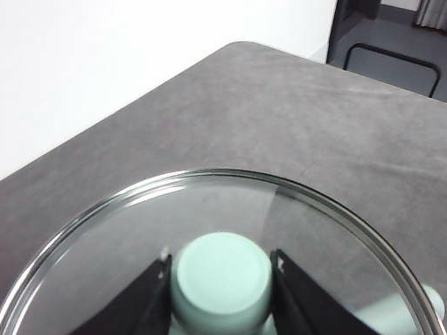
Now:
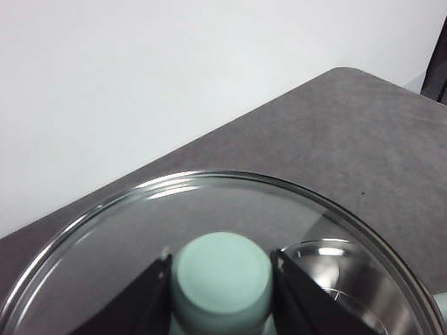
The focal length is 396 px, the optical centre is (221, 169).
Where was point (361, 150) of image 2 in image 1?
[265, 131]
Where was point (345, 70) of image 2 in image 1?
[241, 44]
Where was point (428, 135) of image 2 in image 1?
[334, 105]
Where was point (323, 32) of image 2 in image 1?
[208, 1]
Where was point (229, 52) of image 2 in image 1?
[87, 27]
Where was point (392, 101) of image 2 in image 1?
[293, 73]
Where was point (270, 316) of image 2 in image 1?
moved
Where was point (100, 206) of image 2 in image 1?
moved
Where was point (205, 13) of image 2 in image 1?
out of view
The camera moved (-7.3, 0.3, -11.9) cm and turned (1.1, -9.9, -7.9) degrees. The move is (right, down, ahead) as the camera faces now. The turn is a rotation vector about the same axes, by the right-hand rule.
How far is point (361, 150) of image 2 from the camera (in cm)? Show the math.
Same point in image 1: (265, 131)
Lens distortion: small
With the camera's turn undone = (265, 131) rotated by (-1.1, 9.9, 7.9) degrees = (341, 149)
Disparity in x = 341 - 361 = -20 px
Pixels from centre = 341 - 221 = 120 px
Depth = (focal length × move right - pixels from centre × move ahead) / disparity = (396 × (-7.3) - 120 × (-11.9)) / (-20) = (-2890.8 - (-1428)) / (-20) = -1462.8 / (-20) = 73.1 cm
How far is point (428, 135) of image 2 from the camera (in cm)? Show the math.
Same point in image 1: (334, 105)
Lens distortion: small
With the camera's turn undone = (334, 105) rotated by (-1.1, 9.9, 7.9) degrees = (420, 131)
Disparity in x = 420 - 428 = -8 px, too small to triangulate
Depth ≈ 77.9 cm
